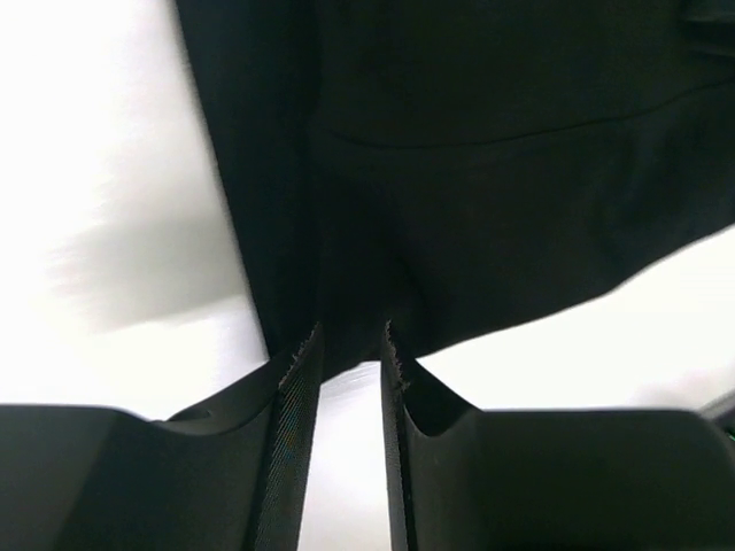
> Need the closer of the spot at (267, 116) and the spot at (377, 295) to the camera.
the spot at (267, 116)
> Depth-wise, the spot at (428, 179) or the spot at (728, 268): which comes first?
the spot at (428, 179)
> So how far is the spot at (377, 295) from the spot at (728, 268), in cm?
29.7 cm
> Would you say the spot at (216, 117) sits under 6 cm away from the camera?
no
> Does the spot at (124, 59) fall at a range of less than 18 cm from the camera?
yes
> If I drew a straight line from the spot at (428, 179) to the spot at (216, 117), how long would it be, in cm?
7.5 cm
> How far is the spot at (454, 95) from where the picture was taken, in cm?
15.8 cm
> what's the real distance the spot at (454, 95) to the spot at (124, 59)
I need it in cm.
10.3 cm
